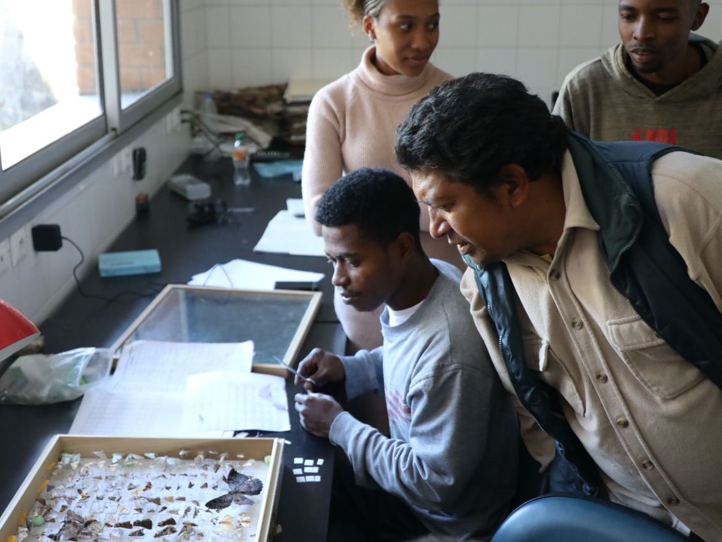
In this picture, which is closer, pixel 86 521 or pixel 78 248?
pixel 86 521

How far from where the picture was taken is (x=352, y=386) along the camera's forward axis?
171cm

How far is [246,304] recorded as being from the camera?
2081 millimetres

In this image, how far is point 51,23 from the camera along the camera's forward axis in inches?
93.2

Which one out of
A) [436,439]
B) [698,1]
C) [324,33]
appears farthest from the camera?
[324,33]

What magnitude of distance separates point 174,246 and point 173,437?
120 cm

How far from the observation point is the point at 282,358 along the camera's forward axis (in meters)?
1.78

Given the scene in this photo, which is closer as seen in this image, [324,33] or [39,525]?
[39,525]

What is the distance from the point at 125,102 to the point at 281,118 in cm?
99

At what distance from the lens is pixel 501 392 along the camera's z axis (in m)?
1.43

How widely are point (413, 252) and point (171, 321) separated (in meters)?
0.71

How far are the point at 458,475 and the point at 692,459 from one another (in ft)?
1.23

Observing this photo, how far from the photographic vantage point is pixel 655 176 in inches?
44.8

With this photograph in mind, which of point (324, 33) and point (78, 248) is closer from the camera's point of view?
point (78, 248)

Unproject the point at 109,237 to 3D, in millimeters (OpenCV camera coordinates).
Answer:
(-776, -104, 2519)

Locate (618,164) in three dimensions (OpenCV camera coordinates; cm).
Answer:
(37, -15, 118)

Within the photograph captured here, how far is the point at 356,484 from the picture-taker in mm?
1552

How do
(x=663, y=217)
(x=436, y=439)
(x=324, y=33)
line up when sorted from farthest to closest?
(x=324, y=33) > (x=436, y=439) > (x=663, y=217)

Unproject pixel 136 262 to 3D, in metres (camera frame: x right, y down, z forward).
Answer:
(-0.62, -0.02, 2.27)

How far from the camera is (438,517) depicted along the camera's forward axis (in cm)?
147

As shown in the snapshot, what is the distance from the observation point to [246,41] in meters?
3.84

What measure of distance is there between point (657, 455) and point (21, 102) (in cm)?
177

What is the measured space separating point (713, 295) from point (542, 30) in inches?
115
